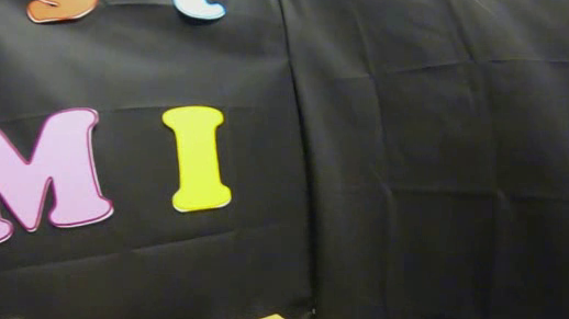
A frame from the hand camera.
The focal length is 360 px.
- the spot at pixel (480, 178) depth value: 0.800 meters
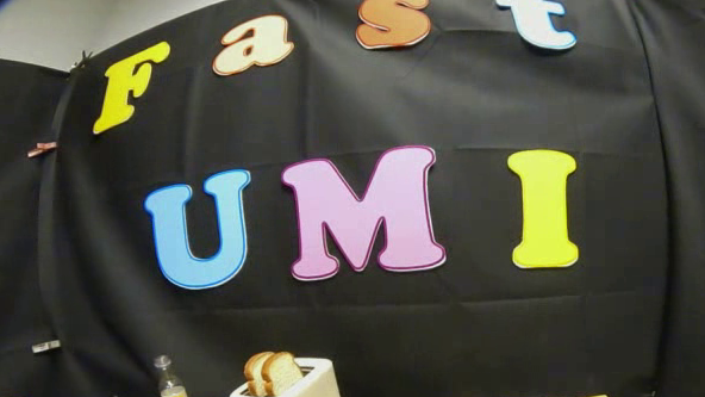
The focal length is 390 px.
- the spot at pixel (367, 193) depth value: 0.885 meters
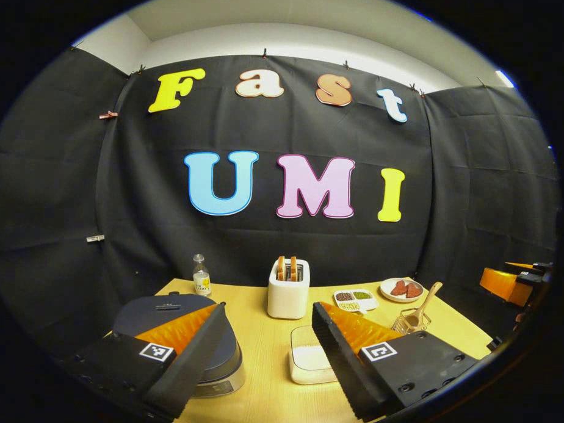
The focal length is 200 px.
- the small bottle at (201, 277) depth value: 0.619 meters
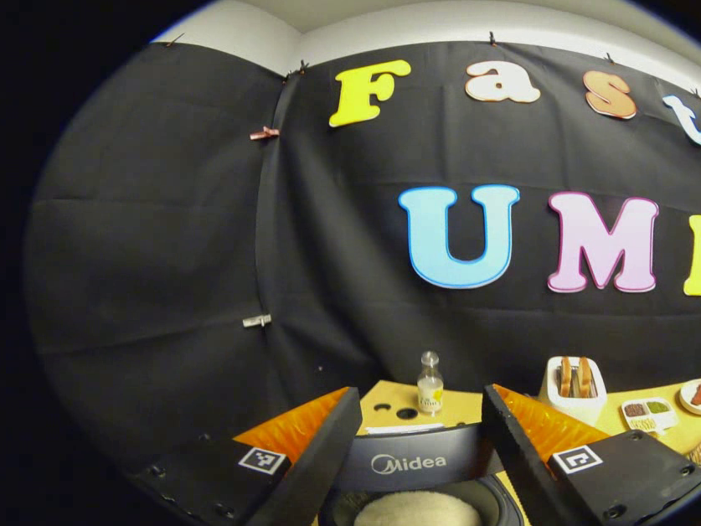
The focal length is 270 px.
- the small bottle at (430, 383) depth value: 0.520 meters
